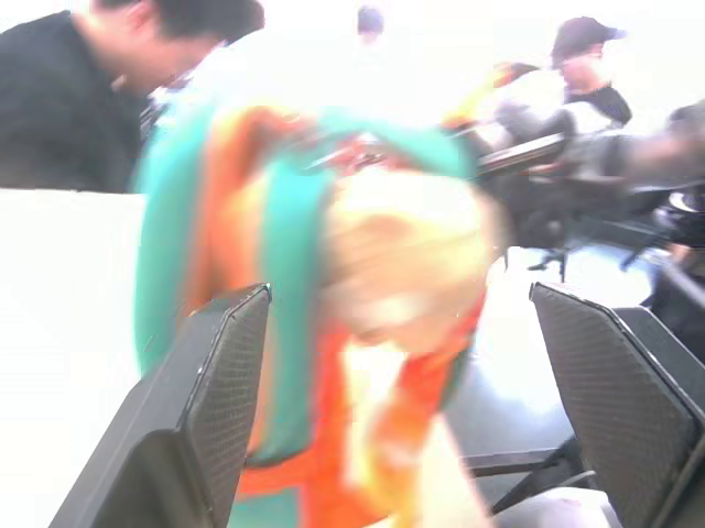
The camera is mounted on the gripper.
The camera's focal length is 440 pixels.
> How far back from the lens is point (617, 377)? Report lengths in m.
0.073 m
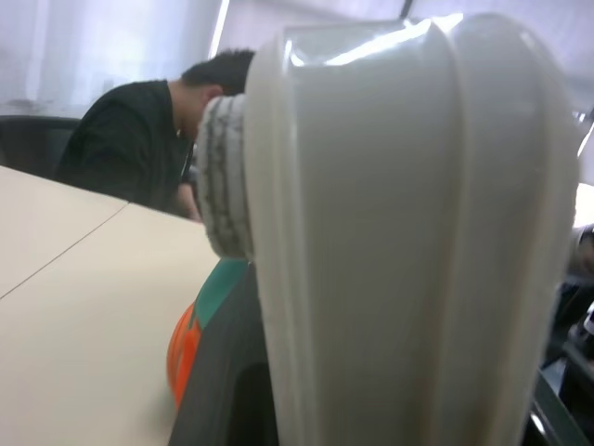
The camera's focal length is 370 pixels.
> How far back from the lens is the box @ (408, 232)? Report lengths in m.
0.049 m
